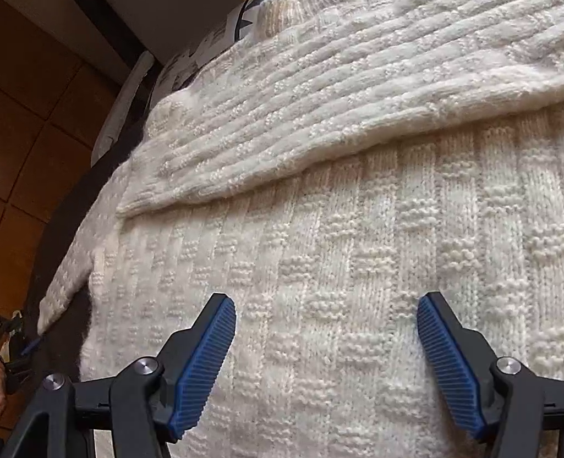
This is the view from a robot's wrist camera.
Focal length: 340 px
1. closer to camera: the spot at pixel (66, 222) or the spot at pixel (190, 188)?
the spot at pixel (190, 188)
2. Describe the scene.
A cream knitted garment is spread over a dark surface, with part of it folded over toward the top. Two gripper fingers with blue pads reach in from the bottom edge. Reddish-brown tiles are visible on the left.
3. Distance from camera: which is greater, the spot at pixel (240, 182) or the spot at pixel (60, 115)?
the spot at pixel (60, 115)
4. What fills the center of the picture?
It is a cream-colored knitted garment with a textured pattern.
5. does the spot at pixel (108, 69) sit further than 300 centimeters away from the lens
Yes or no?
no
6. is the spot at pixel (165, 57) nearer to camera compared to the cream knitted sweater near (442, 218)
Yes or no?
no
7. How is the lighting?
The light is soft and uneven, with the knit fairly bright and the left side in shadow.
